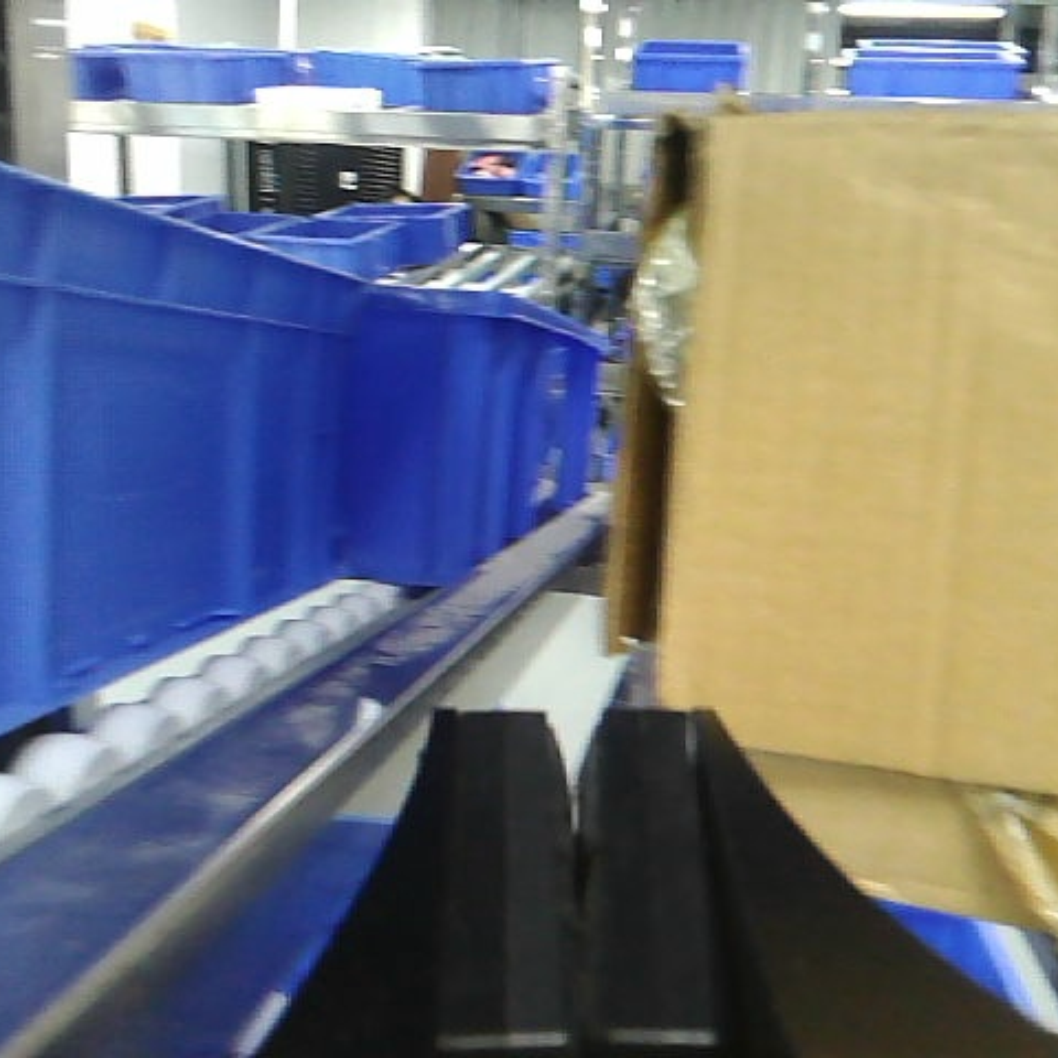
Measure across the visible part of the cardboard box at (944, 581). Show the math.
Physical span ~ 18.9 cm
Edges: (944, 111), (944, 904)
Span in the image = 904 - 111 = 793 px
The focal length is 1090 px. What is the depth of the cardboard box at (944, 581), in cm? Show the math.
Distance from the camera = focal length * physical span / span in the image = 1090 * 18.9 / 793 = 26.0 cm
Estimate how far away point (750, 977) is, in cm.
7.4
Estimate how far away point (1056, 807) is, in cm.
25.3
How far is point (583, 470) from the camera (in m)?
0.889
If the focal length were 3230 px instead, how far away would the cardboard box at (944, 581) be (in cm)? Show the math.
Distance from the camera = focal length * physical span / span in the image = 3230 * 18.9 / 793 = 77.0 cm
